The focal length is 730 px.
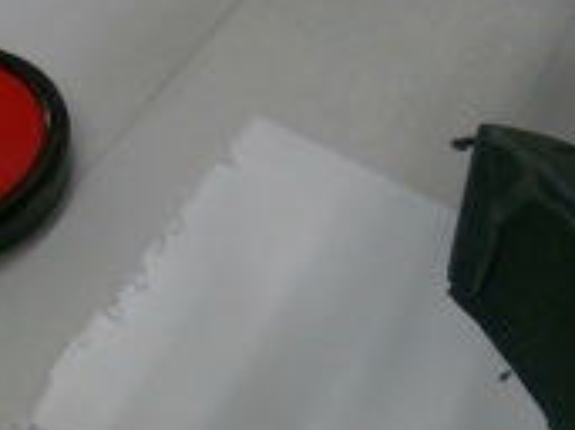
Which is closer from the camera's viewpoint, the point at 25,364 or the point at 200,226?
the point at 25,364

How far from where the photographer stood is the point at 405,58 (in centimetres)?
23.4

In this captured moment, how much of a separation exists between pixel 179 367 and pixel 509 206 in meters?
0.103

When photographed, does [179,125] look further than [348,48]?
No

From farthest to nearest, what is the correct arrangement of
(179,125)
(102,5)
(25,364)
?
(102,5) → (179,125) → (25,364)

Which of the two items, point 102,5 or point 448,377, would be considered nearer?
point 448,377

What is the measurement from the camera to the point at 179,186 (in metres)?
0.196

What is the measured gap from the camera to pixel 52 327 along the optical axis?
0.168 meters

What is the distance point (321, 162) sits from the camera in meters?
0.207

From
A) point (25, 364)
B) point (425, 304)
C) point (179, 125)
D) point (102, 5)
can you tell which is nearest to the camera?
point (25, 364)

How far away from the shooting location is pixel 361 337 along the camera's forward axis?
17.9 cm

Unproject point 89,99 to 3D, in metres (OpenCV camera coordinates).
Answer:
(-0.058, -0.034, 0.209)

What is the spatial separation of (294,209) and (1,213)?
7.6 centimetres

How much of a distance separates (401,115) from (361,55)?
25mm

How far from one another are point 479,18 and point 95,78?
123 mm

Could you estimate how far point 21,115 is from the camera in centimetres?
18.7

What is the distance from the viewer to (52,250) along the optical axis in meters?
0.180

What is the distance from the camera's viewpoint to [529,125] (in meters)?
0.224

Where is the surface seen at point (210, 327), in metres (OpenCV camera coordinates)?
(-0.019, 0.027, 0.174)

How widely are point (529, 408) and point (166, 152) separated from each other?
0.359 feet

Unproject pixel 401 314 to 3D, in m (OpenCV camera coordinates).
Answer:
(0.027, 0.024, 0.184)

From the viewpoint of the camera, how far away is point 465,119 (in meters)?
0.223
